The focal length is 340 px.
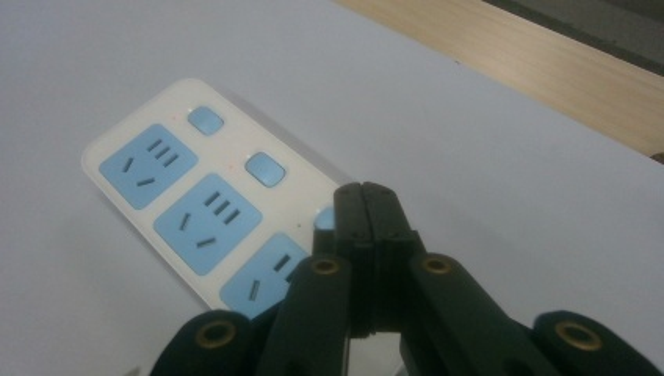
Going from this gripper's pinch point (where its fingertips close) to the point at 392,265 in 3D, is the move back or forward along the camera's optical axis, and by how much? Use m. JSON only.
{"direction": "back", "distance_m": 0.031}

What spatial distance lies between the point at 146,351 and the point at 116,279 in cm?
3.7

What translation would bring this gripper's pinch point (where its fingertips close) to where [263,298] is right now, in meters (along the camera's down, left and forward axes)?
(0.033, 0.034, 0.014)

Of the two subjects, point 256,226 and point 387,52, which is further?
point 387,52

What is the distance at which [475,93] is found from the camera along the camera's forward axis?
0.674 feet

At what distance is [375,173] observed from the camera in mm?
182

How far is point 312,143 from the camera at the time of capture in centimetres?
19.1

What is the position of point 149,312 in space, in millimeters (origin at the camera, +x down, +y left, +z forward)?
(55, 81, 152)

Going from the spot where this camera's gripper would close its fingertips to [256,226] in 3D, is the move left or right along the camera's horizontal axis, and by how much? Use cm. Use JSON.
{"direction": "left", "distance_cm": 3.9}

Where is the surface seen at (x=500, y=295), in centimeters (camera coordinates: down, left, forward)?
(4.9, -7.8, 15.5)

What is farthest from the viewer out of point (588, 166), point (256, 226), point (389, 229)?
point (588, 166)

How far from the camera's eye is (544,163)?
185 mm

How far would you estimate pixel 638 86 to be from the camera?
9.22 inches

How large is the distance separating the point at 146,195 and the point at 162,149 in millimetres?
23

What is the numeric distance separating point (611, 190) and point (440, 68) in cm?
11.6

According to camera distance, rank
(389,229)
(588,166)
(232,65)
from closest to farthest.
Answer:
1. (389,229)
2. (588,166)
3. (232,65)

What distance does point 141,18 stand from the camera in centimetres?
23.4

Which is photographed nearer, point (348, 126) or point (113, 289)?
point (113, 289)

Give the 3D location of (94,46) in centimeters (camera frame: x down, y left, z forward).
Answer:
(-9.5, 15.6, 22.3)

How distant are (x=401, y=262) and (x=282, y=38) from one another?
0.193m

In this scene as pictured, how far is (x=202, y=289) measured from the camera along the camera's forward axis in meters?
0.129

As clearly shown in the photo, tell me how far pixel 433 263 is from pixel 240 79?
179 mm

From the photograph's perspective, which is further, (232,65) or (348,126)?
(232,65)

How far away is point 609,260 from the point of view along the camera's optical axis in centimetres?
16.2

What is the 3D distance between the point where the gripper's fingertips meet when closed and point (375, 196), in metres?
0.009

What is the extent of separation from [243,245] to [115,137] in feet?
0.279

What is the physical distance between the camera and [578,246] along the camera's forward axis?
165 mm
